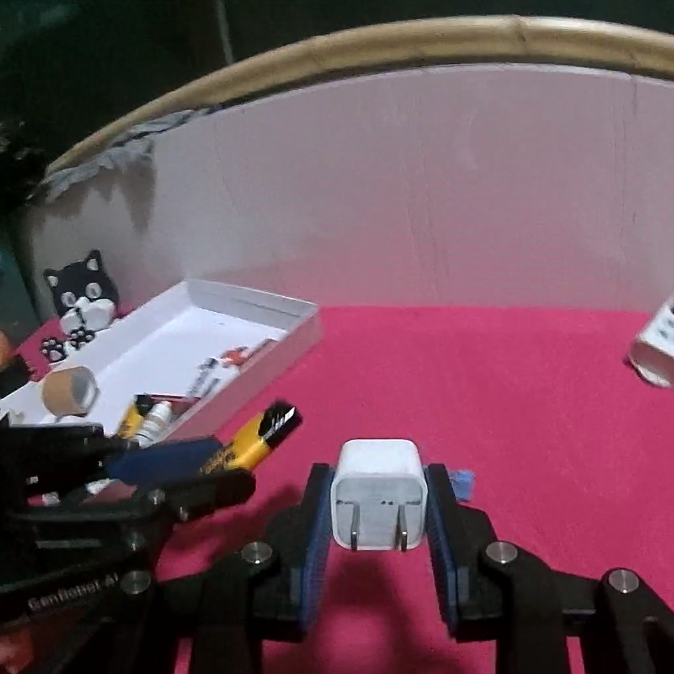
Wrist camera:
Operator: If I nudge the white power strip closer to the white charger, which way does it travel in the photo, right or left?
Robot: left
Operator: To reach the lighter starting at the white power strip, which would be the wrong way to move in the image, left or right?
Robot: right
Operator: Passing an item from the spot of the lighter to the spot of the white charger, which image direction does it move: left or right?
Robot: right
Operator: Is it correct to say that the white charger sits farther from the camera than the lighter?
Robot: no
